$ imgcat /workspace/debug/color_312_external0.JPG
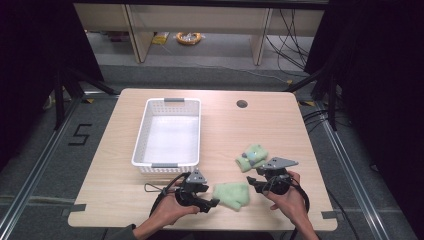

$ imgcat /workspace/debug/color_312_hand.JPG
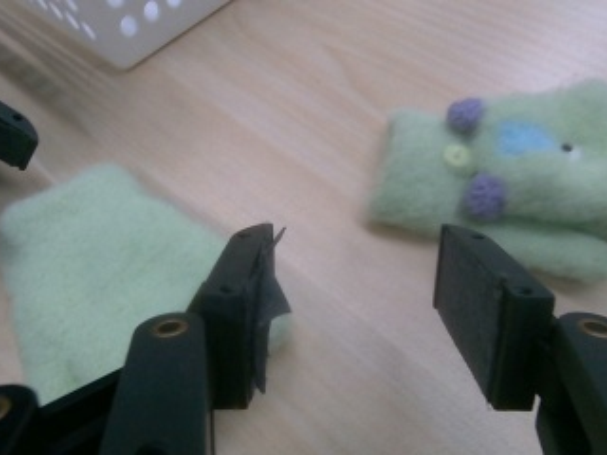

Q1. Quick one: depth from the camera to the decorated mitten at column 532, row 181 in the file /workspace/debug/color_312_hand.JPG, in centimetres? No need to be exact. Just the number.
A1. 14

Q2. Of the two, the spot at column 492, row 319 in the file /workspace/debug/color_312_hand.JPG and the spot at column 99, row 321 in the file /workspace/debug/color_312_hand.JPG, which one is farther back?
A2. spot at column 99, row 321 in the file /workspace/debug/color_312_hand.JPG

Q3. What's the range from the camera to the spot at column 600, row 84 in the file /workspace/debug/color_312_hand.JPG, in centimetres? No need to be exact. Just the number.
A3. 16

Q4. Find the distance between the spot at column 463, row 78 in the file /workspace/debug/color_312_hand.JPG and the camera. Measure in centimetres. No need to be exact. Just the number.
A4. 21

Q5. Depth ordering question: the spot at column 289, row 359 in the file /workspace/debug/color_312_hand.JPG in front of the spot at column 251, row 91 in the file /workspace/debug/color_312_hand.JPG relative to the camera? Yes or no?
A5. Yes

